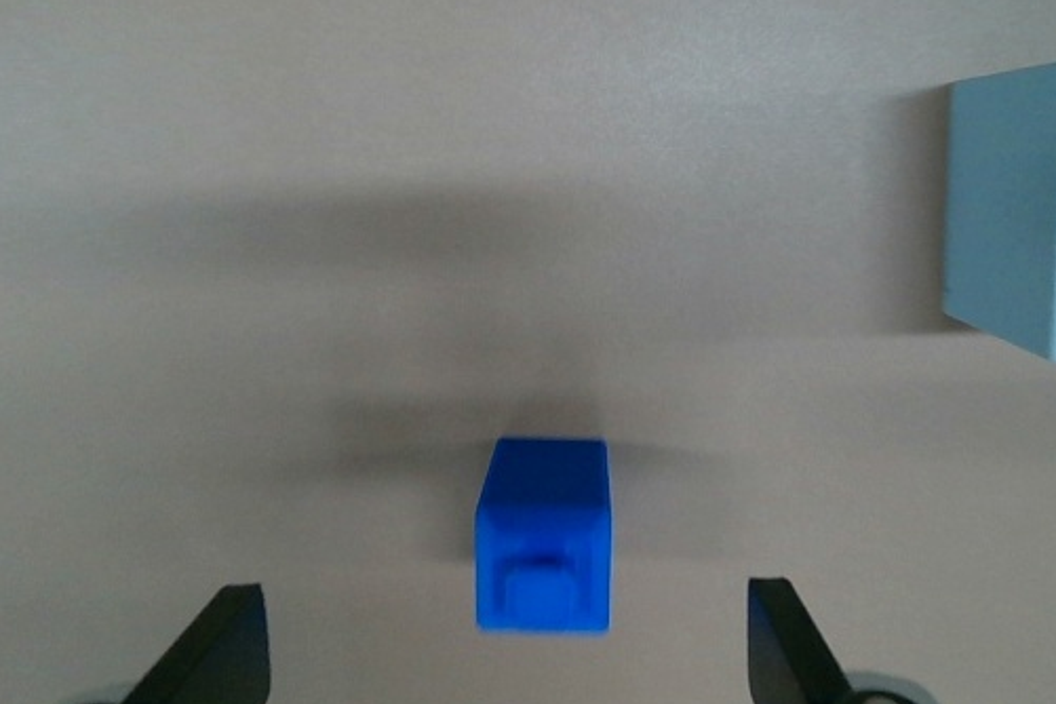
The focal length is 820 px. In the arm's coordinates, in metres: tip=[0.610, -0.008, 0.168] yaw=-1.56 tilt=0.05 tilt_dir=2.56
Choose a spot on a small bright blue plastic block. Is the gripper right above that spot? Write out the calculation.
Small bright blue plastic block: at (544, 511)
Where the gripper would land: (556, 354)
Offset right in the image ≈ -0.001 m
Offset up in the image ≈ -0.038 m
Image right, in the arm's axes = (cos(yaw), sin(yaw)) = (cos(-1.56), sin(-1.56)) = (0.011, -1.000)
Image up, in the arm's axes = (-sin(yaw), cos(yaw)) = (1.000, 0.011)
Move = offset right · image right + offset up · image up = -0.001 · (0.011, -1.000) + (-0.038) · (1.000, 0.011) = (-0.038, 0.001) m
Goal = tip + move = (0.610, -0.008) + (-0.038, 0.001) = (0.572, -0.007) m
Distance to move = √((-0.038)² + 0.001²) = 0.038 m
Lined up (within 0.02 m)? 0.038 ≥ 0.02, so no
